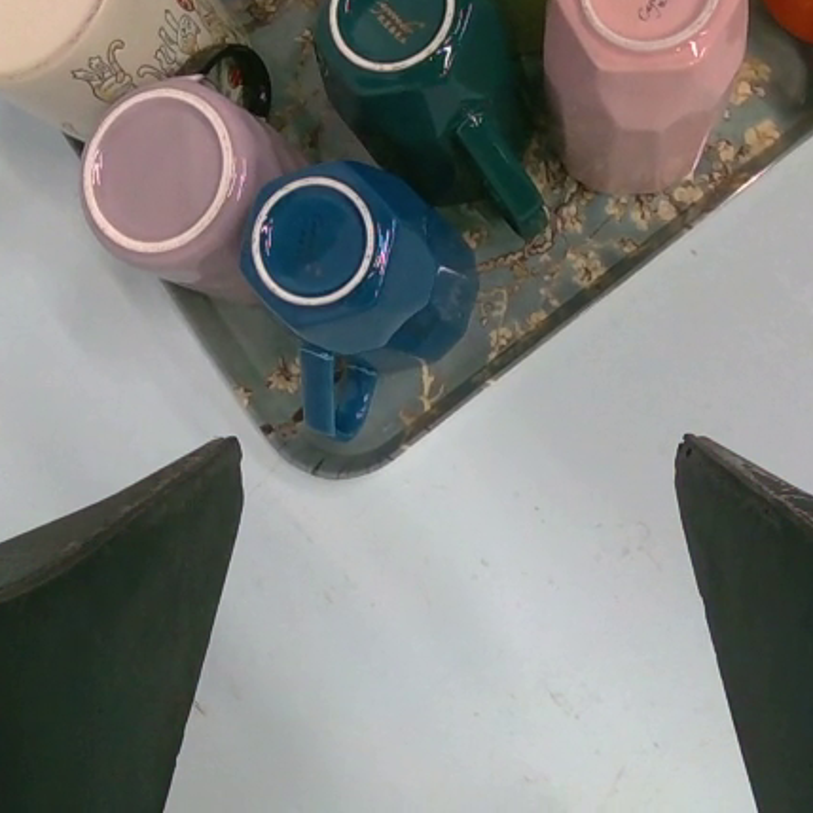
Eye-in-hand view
Prompt: What sign is the dark floral tray at (601, 235)'s horizontal offset from centre if rightward counts as positive, negative or positive?
[a] negative
[b] positive
Response: b

Prompt: Is the dark floral tray at (601, 235)'s pixel x-coordinate greater than half the image width?
[a] no
[b] yes
Response: b

Prompt: If only the left half of the picture were kept, would the large cream mug at (57, 6) be cropped out?
[a] no
[b] yes
Response: a

Prompt: Were the large cream mug at (57, 6) and the blue mug at (349, 254) swapped, would the camera then see the large cream mug at (57, 6) to the right or left of the blue mug at (349, 254)?
[a] left
[b] right
Response: b

